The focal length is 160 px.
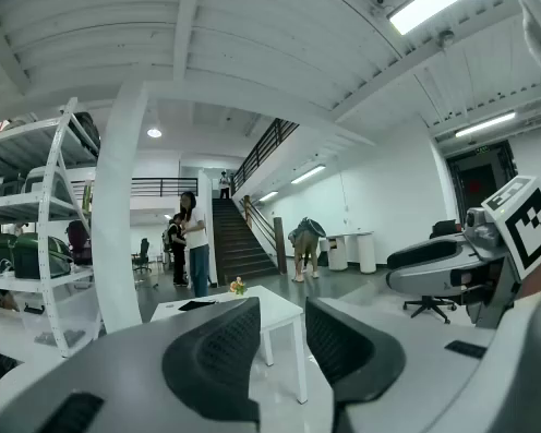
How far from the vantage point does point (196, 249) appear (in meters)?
2.11

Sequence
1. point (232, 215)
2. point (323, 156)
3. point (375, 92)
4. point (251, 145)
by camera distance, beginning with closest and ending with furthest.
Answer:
point (375, 92)
point (323, 156)
point (232, 215)
point (251, 145)

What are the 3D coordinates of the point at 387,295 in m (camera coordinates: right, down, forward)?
(1.746, 1.190, 2.003)

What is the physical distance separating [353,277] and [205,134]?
750.2 centimetres

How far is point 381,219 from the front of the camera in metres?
2.73

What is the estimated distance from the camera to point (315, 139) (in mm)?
2493

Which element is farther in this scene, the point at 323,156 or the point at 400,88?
the point at 323,156

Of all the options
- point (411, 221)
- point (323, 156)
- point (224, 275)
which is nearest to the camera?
point (411, 221)

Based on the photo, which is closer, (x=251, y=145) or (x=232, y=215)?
(x=232, y=215)

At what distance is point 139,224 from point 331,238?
7.13 metres

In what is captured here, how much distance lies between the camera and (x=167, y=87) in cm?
121.2

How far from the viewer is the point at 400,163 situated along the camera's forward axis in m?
2.32

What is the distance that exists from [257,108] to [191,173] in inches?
270.26

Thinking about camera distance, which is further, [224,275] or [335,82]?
[224,275]

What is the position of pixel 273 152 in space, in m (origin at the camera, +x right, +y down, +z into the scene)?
(0.054, -1.483, 3.649)

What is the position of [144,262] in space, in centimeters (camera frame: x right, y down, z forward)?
(-434.4, 156.6, 485.4)

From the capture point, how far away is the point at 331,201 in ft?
12.51

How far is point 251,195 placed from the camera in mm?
5898

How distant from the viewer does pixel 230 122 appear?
20.378 ft

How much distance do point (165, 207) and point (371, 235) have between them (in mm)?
6955

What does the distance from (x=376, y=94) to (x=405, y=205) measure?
1.86 m

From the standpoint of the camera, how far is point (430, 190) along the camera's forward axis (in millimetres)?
1934

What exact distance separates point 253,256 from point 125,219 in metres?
3.11
